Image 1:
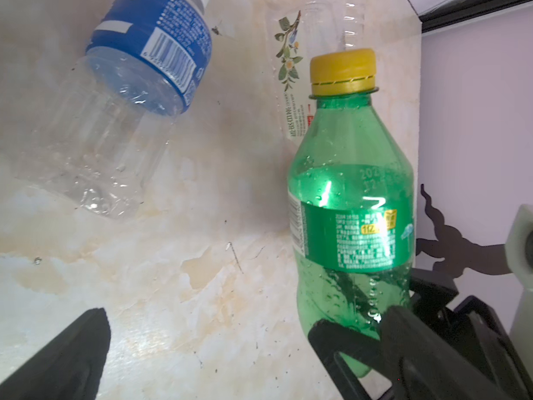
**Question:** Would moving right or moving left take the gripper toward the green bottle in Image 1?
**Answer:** right

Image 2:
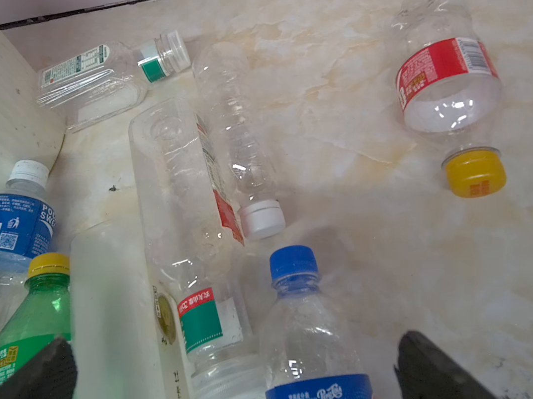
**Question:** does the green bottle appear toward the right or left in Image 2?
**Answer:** left

